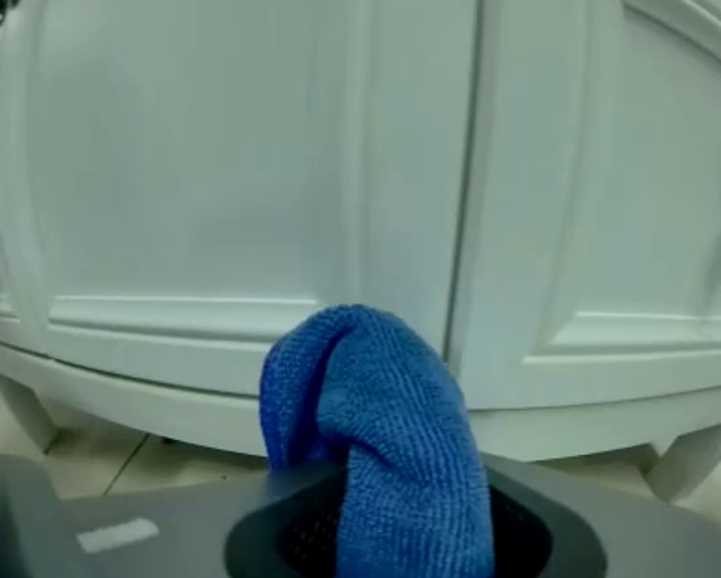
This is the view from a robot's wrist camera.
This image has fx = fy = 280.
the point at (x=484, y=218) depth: 9.2cm
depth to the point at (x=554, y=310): 10.0cm
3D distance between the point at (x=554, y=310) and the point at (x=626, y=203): 5.6cm
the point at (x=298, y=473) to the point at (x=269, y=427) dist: 1.9cm
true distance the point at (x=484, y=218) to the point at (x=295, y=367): 8.2cm
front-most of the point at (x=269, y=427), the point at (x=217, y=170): the point at (x=269, y=427)
